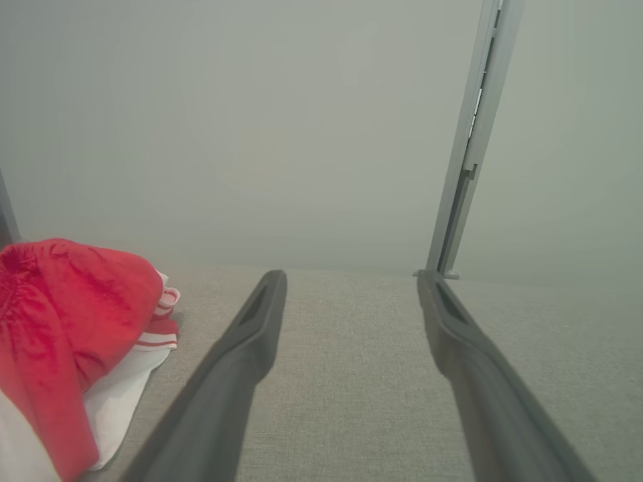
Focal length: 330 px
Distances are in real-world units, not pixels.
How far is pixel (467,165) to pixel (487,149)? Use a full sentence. The direct distance between pixel (467,165) and pixel (487,149) works out to 5.0 centimetres.
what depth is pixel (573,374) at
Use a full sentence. The depth of pixel (573,374) is 28.2 centimetres.
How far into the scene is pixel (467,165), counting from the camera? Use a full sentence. Measured from the camera, pixel (467,165) is 67.0 centimetres away.
